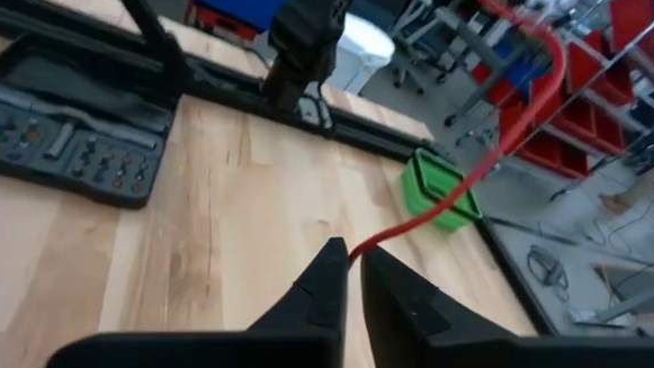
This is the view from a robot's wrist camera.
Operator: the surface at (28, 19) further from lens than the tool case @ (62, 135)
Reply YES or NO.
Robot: YES.
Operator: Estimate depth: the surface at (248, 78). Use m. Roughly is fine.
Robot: Around 0.53 metres.
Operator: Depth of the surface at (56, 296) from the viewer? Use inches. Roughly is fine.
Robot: Around 9 inches.
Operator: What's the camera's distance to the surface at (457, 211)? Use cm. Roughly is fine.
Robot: Around 54 centimetres.
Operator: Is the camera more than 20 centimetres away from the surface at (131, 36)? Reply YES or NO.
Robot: YES.
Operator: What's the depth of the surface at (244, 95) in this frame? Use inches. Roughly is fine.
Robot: Around 20 inches.
